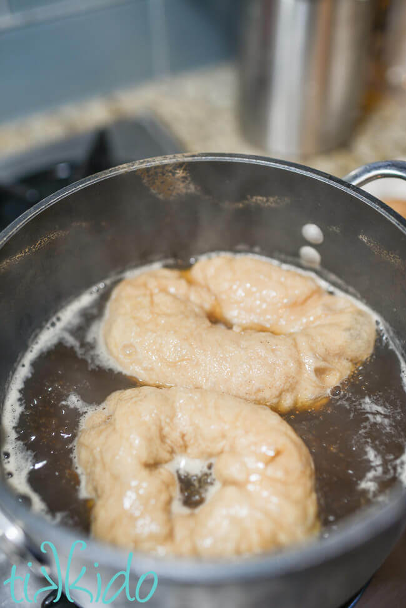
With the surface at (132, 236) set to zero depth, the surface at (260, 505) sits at -10 cm.
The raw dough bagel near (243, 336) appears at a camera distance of 36 cm.
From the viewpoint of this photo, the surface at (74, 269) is 38 cm away.
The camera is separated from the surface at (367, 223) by 35 cm.
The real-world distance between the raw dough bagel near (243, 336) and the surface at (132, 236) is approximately 8 cm.
